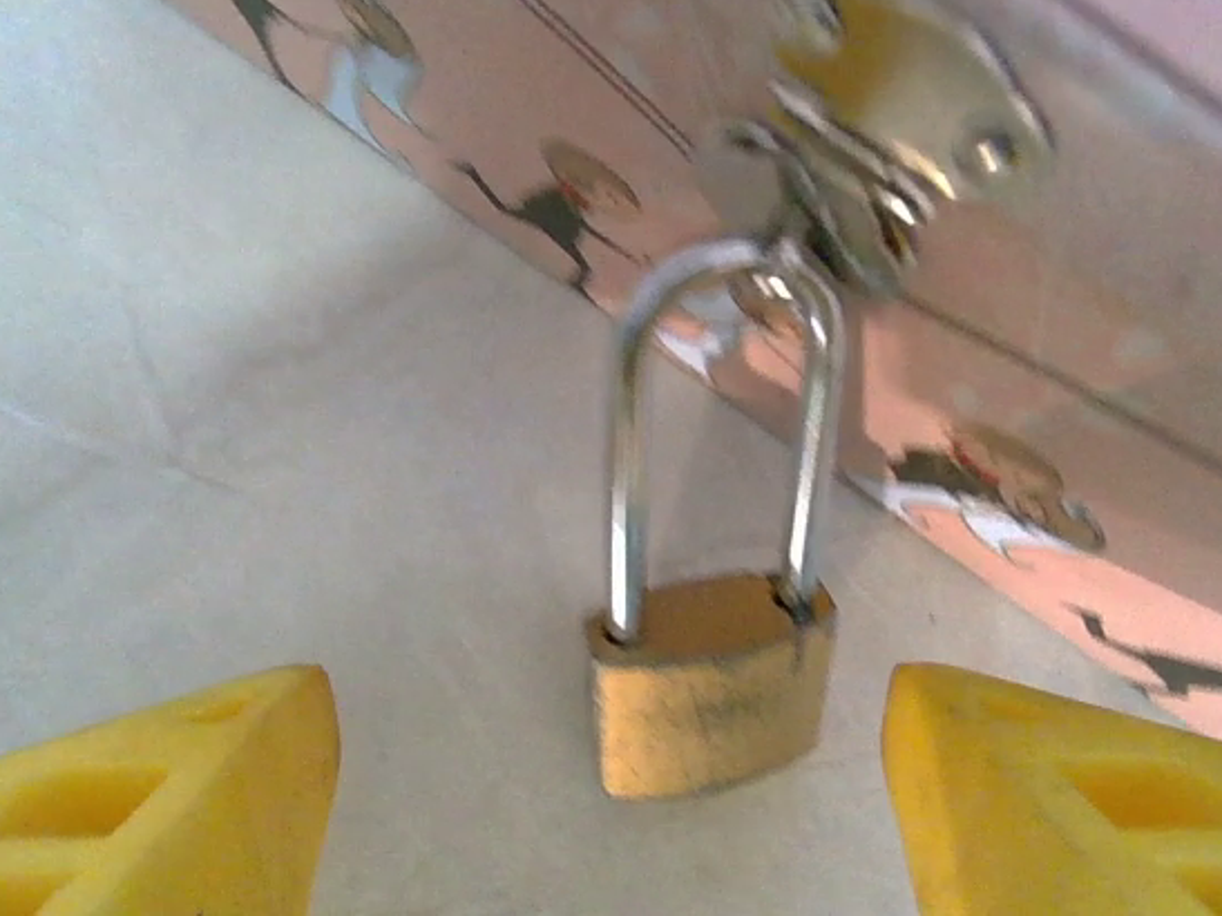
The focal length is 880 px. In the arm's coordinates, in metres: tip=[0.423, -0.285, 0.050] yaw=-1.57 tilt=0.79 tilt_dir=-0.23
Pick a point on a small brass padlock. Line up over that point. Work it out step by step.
Small brass padlock: pixel (711, 669)
Spot straight below the gripper: (587, 710)
Error right in the image ≈ 0.012 m
Error up in the image ≈ 0.005 m
Image right, in the arm's axes = (cos(yaw), sin(yaw)) = (cos(-1.57), sin(-1.57)) = (0.001, -1.000)
Image up, in the arm's axes = (-sin(yaw), cos(yaw)) = (1.000, 0.001)
Move = error right · image right + error up · image up = 0.012 · (0.001, -1.000) + 0.005 · (1.000, 0.001) = (0.005, -0.012) m
New position = tip + move = (0.423, -0.285) + (0.005, -0.012) = (0.428, -0.297) m
Length of the move = √(0.005² + (-0.012)²) = 0.013 m
Lined up before moving (within 0.02 m)? 0.013 < 0.02, so yes
